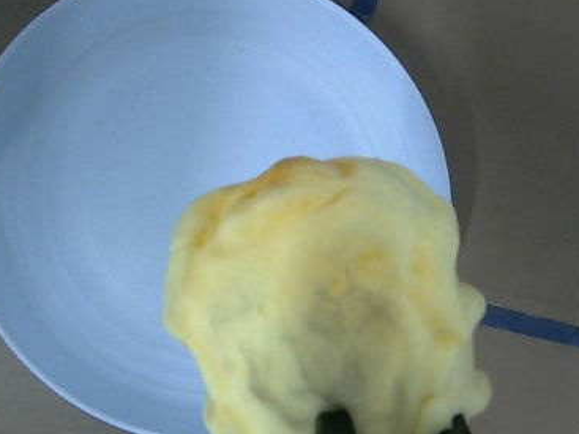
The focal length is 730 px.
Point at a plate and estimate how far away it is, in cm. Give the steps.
Location: (169, 79)
Endpoints: (11, 347), (336, 5)
Span in pixels = √((336 - 11)² + (347 - 5)²) = 472 px
Actual span ≈ 19.4 cm
Distance = focal length · actual span / span in pixels = 730 · 19.4 / 472 = 30.0 cm
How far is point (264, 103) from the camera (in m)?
0.313
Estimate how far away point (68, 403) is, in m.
0.342
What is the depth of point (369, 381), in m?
0.147
